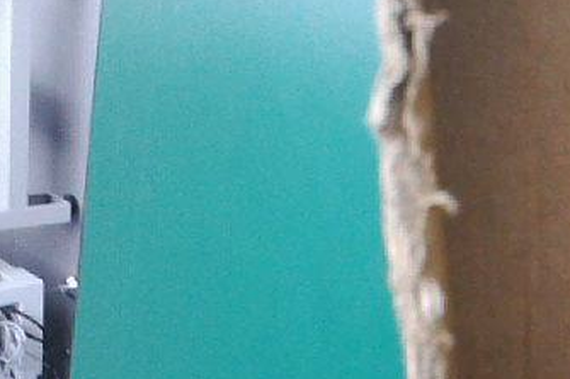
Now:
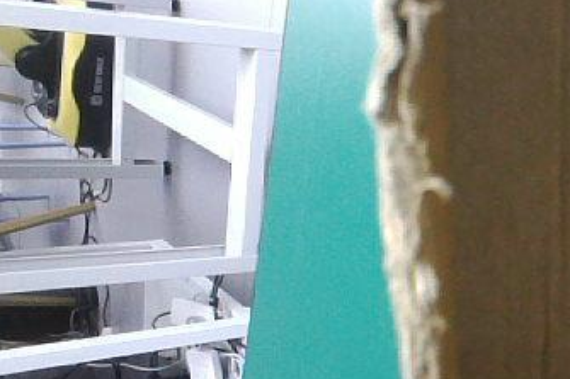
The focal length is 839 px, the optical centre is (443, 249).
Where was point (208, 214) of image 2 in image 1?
out of view
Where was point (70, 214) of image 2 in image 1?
out of view
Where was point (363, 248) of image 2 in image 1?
[242, 195]
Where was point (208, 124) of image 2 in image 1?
out of view
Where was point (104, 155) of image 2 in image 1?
out of view
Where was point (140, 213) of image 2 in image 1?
out of view
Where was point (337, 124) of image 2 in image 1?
[198, 45]
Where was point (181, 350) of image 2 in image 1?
out of view
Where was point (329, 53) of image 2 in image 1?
out of view
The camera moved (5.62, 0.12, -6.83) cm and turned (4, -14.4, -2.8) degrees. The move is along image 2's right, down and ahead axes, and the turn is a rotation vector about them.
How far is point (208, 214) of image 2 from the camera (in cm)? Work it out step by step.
Same point in image 1: out of view, so can't triangulate
Depth ≈ 293.4 cm
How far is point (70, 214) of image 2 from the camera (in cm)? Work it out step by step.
Same point in image 1: out of view, so can't triangulate
Depth ≈ 365.1 cm
